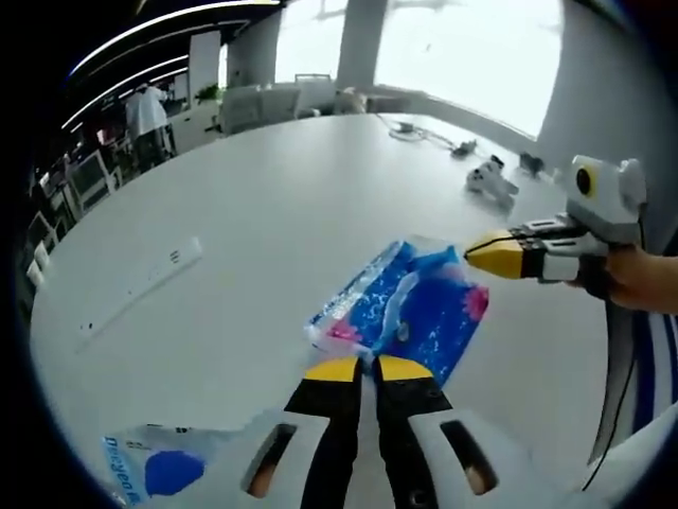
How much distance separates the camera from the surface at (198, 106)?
Around 165.6cm
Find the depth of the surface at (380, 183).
Around 41.2cm
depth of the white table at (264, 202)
Around 33.4cm
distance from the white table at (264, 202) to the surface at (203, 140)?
Around 272.2cm
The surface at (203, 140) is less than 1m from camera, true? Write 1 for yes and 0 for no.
0
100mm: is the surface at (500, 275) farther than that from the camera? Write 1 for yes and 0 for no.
1
